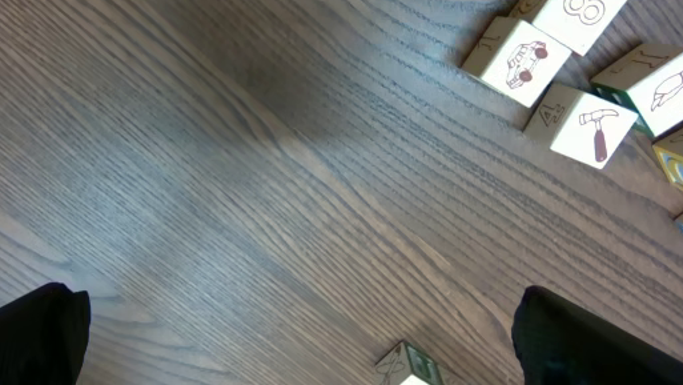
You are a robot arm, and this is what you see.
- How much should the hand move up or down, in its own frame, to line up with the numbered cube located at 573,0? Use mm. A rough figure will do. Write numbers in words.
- up: fifty-one millimetres
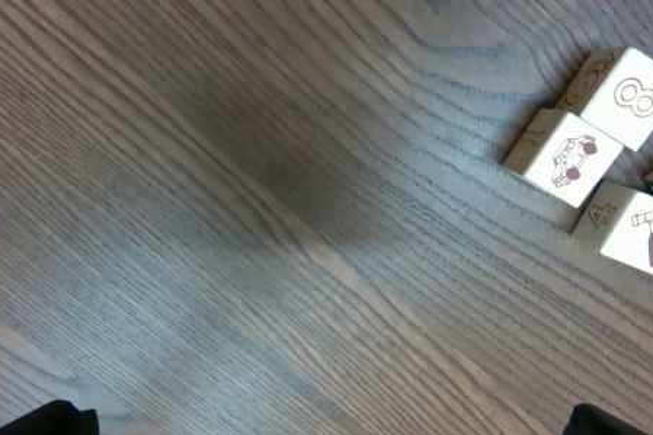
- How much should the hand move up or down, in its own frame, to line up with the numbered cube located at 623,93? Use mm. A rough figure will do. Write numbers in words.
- up: fifty-one millimetres
